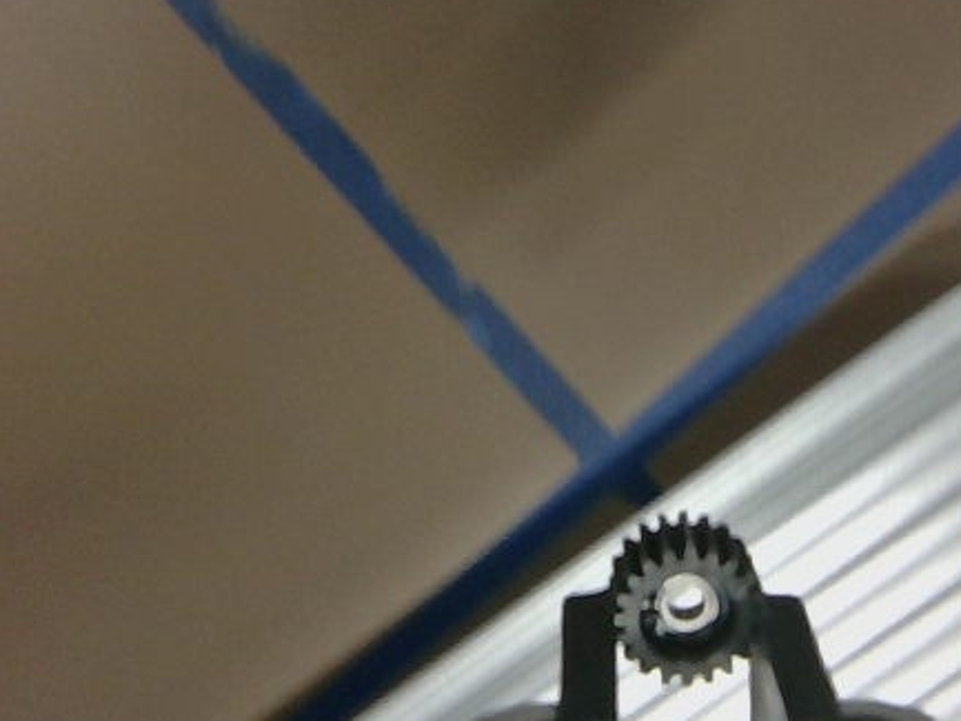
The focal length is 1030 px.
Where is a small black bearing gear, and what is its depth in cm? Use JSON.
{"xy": [682, 577], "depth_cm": 15.7}
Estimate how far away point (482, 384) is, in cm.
23.8
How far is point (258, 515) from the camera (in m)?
0.243
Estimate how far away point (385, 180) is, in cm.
22.8
